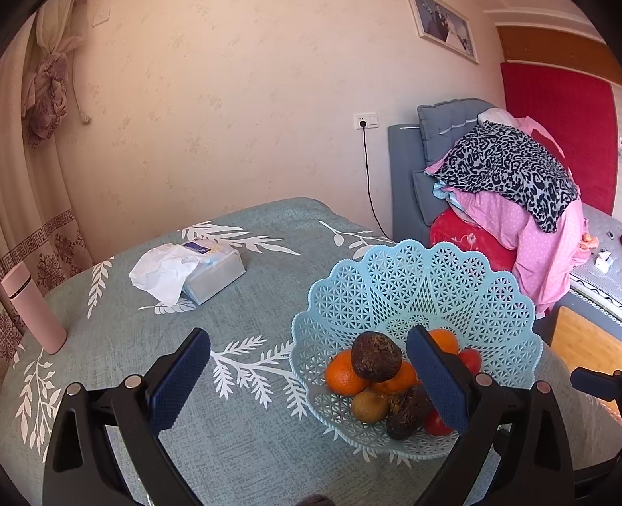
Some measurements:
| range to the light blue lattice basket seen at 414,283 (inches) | 10.0 |
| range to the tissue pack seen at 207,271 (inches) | 12.1 |
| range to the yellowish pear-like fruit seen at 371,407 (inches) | 5.5 |
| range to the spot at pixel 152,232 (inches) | 36.1 |
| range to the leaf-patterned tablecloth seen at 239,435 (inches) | 6.2 |
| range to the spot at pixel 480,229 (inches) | 41.6 |
